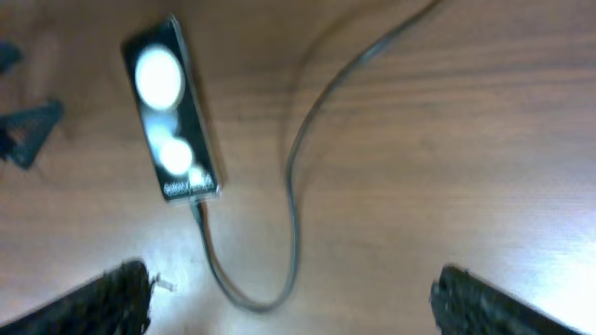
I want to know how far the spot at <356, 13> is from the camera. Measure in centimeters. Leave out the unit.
22.3
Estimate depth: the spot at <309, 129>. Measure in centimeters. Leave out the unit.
24.9
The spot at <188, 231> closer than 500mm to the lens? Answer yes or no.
Yes
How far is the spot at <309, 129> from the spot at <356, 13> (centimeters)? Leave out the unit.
9.3
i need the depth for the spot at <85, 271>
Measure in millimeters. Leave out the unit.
385
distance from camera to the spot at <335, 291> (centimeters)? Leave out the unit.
26.1
